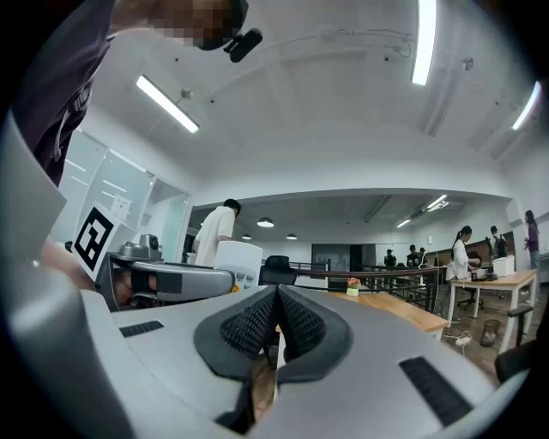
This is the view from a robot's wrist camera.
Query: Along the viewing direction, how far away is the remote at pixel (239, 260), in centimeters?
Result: 15.3 cm, roughly.
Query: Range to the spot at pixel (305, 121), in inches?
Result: That's 94.3 in.
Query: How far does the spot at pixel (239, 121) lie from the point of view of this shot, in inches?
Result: Roughly 97.8 in.
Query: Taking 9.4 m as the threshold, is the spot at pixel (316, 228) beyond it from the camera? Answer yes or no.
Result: no
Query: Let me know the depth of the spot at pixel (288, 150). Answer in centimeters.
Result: I'd say 264.7 cm.
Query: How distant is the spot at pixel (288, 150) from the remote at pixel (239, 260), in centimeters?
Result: About 296.7 cm, straight-line.
